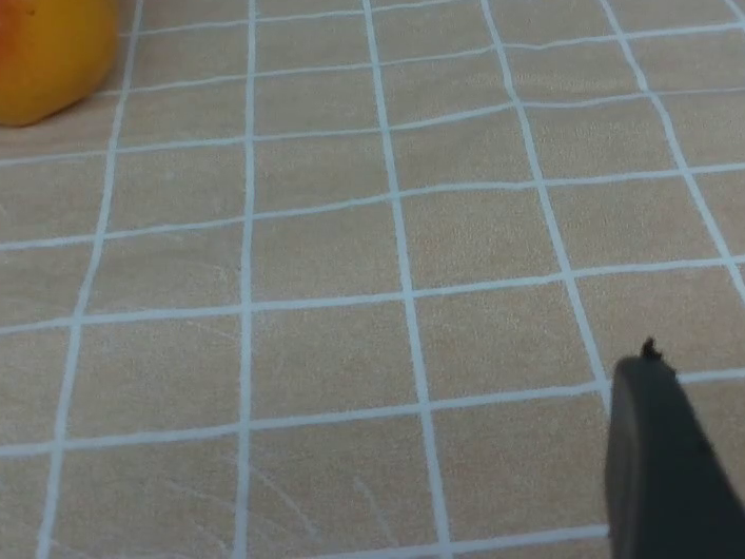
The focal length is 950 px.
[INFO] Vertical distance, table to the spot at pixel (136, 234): 0.000m
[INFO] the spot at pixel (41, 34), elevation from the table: 0.040m
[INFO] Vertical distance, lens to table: 0.215m
